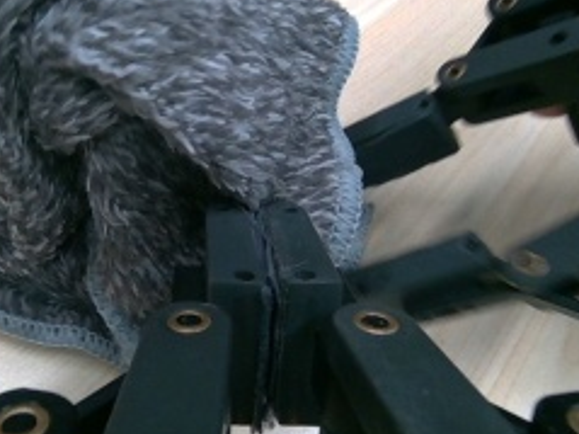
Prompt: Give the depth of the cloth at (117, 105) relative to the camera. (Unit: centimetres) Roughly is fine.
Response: 9

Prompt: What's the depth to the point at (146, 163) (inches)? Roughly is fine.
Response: 4

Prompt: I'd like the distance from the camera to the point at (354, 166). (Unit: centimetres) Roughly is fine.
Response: 13

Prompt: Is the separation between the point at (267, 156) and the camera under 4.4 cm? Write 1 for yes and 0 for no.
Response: 0

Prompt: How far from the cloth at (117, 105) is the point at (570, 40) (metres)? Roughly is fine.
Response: 0.11

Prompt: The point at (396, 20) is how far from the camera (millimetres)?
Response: 243

